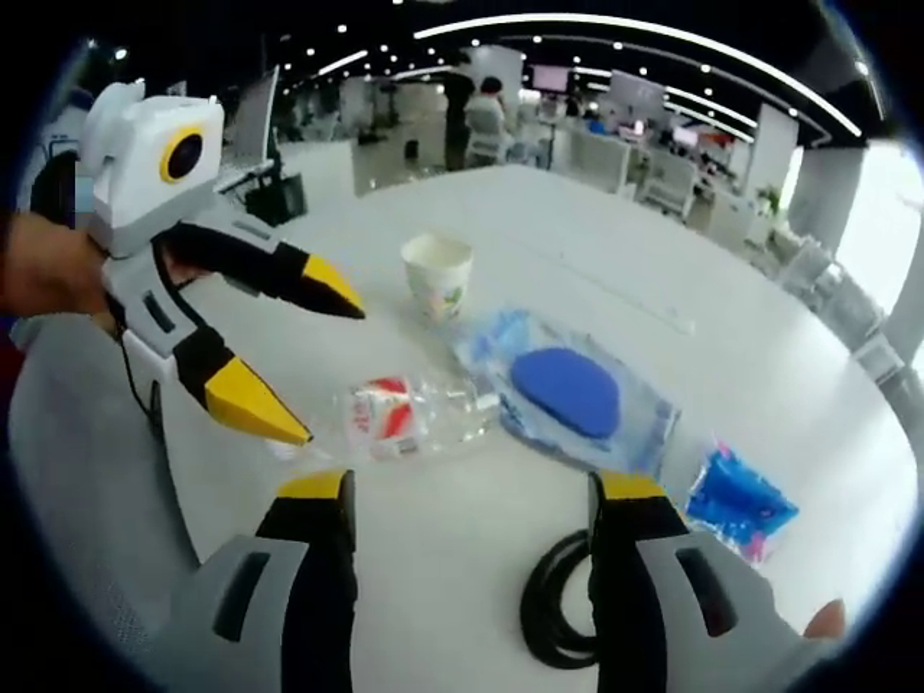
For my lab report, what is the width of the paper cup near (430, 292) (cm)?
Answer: approx. 6.0 centimeters
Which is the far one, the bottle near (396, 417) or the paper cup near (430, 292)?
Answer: the paper cup
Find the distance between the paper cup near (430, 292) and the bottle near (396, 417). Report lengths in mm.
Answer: approx. 140 millimeters
